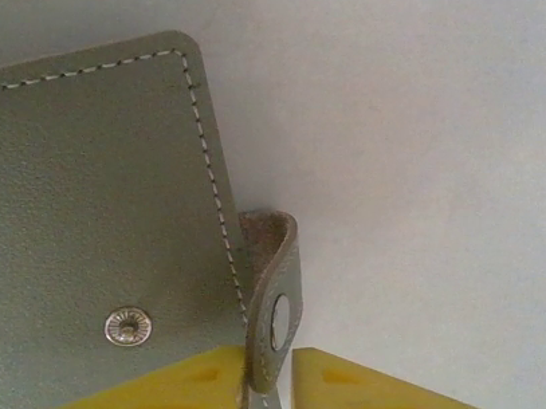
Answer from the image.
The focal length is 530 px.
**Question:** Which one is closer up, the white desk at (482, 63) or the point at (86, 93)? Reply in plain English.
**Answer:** Comparing the white desk at (482, 63) with the point at (86, 93), the nearer to the camera is the point at (86, 93).

